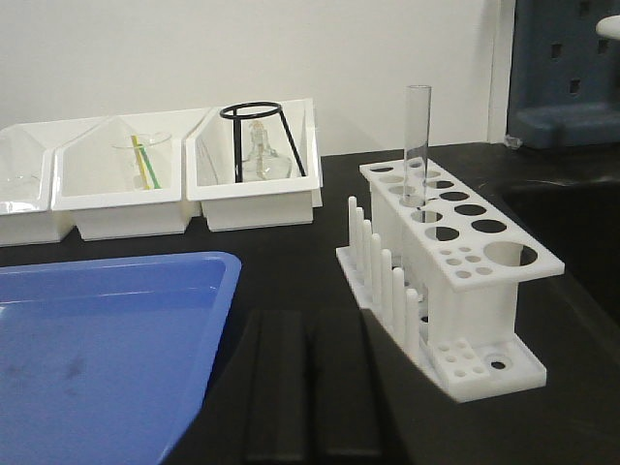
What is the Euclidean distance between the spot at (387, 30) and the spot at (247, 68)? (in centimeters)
23.1 cm
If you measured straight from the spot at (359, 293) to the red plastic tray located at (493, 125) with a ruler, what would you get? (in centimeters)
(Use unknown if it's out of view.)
unknown
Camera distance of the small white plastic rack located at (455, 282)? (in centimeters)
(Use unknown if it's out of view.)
28.2 cm
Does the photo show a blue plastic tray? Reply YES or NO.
YES
